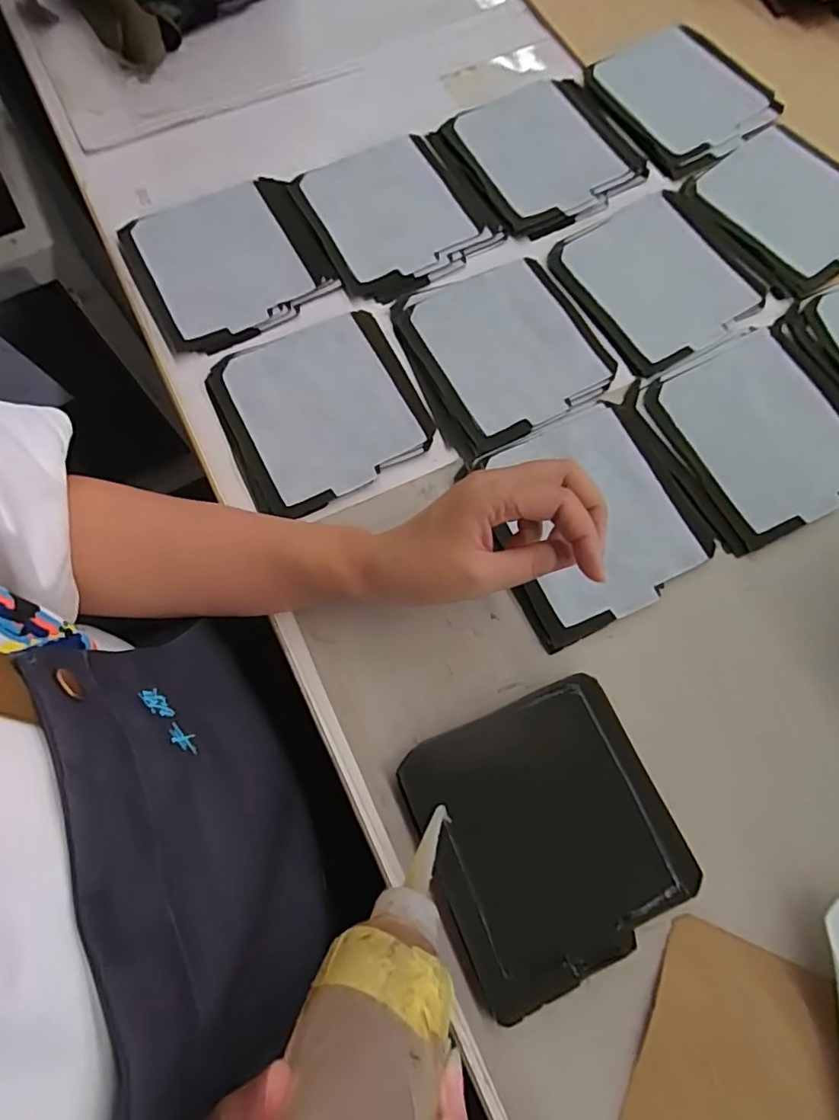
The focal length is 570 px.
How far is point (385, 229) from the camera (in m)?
0.461
